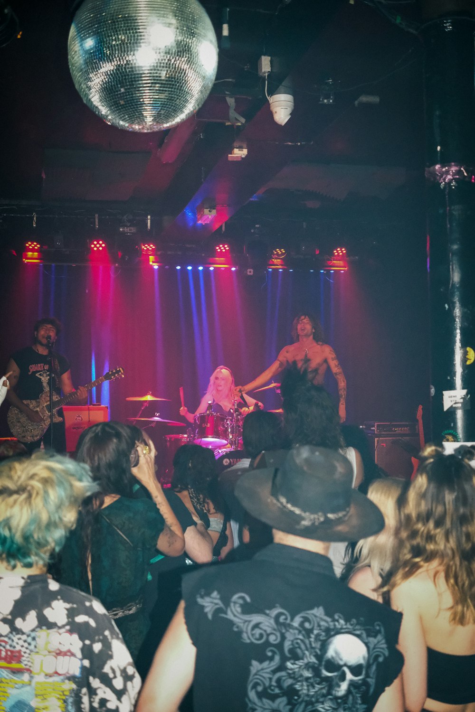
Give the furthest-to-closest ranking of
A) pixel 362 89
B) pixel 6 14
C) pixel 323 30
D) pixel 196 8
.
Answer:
pixel 362 89, pixel 323 30, pixel 6 14, pixel 196 8

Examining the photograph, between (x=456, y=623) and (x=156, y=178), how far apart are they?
24.7 ft

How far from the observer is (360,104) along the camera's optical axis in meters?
6.09

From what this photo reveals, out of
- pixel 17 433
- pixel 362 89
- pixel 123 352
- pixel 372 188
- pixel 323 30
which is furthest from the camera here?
pixel 123 352

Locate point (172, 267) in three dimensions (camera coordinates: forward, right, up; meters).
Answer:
(10.63, -1.17, 1.61)

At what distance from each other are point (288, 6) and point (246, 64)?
0.56 m

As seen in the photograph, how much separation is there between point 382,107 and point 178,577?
5.33 metres

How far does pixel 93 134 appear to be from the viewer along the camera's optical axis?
6.66 meters

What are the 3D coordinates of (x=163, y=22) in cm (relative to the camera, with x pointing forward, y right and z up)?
(204, -26, 116)

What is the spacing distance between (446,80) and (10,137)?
5.27 meters

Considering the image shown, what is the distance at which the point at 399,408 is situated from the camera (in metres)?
11.2

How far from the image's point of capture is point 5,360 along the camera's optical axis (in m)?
9.85

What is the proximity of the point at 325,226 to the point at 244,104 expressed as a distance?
531 centimetres

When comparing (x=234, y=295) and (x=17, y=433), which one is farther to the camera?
(x=234, y=295)

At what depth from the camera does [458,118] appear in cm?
300

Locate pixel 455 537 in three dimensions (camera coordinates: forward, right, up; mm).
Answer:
(1827, 677, -563)

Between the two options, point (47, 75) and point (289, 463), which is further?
point (47, 75)

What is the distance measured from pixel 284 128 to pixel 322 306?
20.6 feet

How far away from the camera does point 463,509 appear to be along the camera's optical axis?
1853 millimetres

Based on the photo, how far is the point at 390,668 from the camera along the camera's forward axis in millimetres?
1402

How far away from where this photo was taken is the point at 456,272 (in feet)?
9.67

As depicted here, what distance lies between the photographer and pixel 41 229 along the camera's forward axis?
9.12 m
